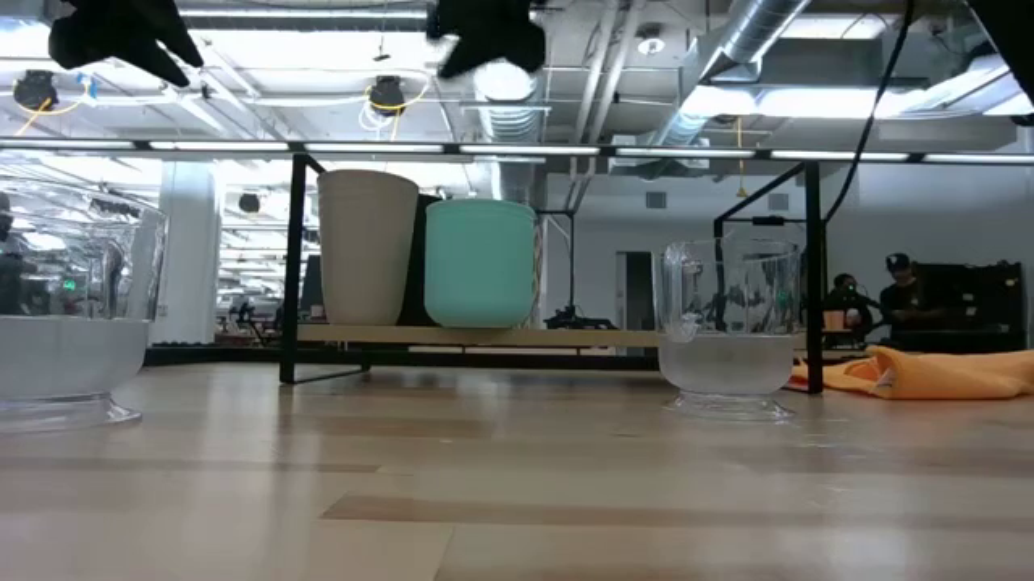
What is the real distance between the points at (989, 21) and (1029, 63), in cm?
4.3
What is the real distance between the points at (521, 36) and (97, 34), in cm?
36.3
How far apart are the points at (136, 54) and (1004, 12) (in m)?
0.69
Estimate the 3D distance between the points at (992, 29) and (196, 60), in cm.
64.4
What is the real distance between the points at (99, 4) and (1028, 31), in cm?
73.4
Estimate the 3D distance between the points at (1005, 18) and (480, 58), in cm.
38.4
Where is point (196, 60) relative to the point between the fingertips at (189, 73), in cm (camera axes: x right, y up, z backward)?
1.3, 0.7, 1.1
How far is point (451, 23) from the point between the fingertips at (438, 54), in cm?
3.2
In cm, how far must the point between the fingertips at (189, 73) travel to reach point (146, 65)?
3.4
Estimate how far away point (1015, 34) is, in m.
0.38
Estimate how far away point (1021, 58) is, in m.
0.39
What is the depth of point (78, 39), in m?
0.49
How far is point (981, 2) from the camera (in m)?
0.39
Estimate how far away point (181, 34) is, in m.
0.46
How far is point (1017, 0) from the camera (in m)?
0.37
